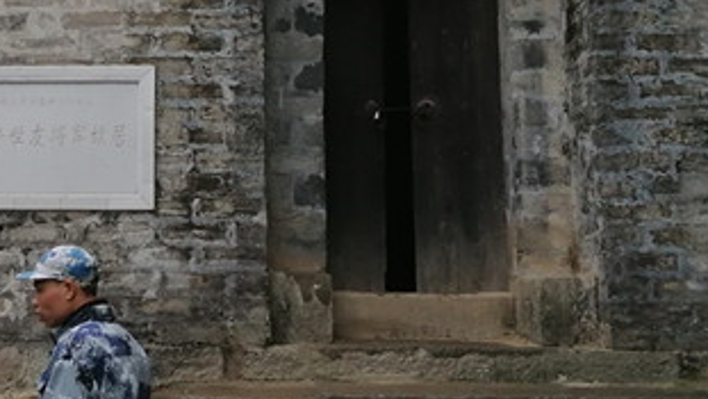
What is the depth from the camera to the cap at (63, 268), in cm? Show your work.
Opposite edges: (18, 274), (97, 279)
Physical size across the line of sight ≈ 25.8 cm
Size in the image = √((97 − 18)² + (279 − 274)²) = 79 px
Focal length ≈ 1110 px
Distance from the camera = focal length × physical size / size in the image = 1110 × 25.8 / 79 = 362.5 cm
